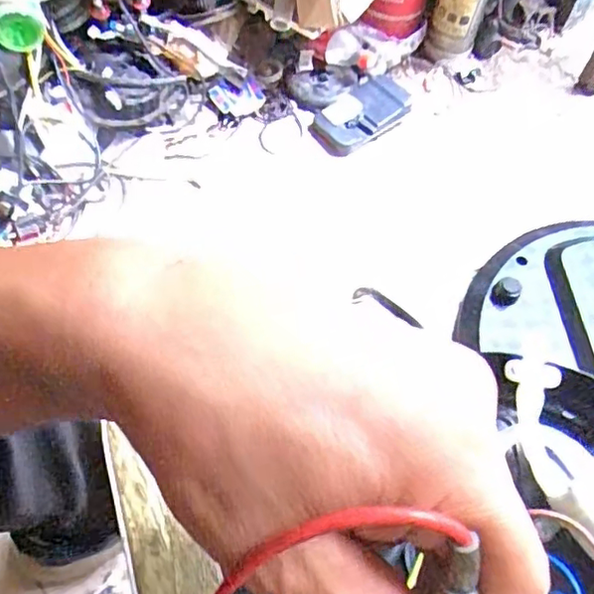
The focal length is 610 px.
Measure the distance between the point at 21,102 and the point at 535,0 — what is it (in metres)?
0.961

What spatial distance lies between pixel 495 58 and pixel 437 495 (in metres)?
1.246

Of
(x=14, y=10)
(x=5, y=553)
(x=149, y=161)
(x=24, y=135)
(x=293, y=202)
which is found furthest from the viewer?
(x=293, y=202)

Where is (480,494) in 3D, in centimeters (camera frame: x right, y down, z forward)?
(4.0, 4.3, 13.3)

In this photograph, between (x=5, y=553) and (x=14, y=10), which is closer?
(x=5, y=553)

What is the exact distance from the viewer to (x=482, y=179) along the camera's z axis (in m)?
1.234

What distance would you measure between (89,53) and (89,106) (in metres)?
0.083

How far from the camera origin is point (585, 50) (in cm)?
128.2

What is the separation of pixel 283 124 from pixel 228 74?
0.419 feet

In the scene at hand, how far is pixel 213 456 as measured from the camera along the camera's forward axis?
0.136 metres

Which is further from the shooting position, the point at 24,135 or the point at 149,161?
the point at 149,161

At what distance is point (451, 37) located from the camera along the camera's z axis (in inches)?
44.98

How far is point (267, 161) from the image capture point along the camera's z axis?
1.102 meters

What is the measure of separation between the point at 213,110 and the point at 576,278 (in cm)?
81.8

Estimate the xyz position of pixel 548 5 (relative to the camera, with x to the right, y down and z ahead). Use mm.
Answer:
(496, -574, 1194)

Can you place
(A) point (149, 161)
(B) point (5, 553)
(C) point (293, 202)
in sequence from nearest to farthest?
(B) point (5, 553), (A) point (149, 161), (C) point (293, 202)

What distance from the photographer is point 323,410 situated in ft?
0.433

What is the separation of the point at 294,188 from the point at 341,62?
245 mm

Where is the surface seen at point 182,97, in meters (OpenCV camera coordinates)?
(-0.192, -0.334, 1.017)

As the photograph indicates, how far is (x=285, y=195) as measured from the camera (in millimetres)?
1143

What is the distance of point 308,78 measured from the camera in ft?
3.641

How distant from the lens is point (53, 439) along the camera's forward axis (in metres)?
0.387

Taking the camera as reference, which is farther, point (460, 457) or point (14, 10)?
point (14, 10)
